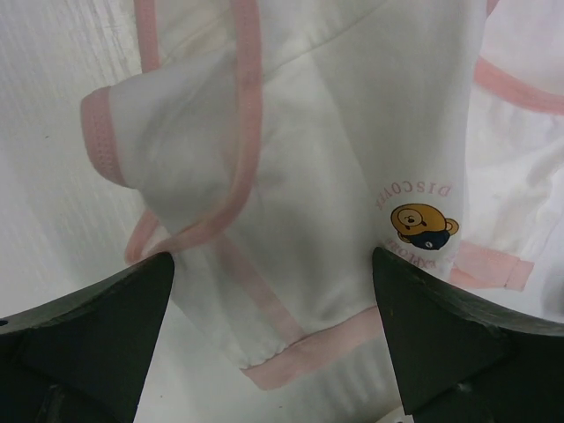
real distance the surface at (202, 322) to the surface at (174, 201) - 6.7 centimeters
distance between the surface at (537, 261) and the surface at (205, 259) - 16.2 centimeters
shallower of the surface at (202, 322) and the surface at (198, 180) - The surface at (198, 180)
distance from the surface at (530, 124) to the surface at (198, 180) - 14.0 centimeters
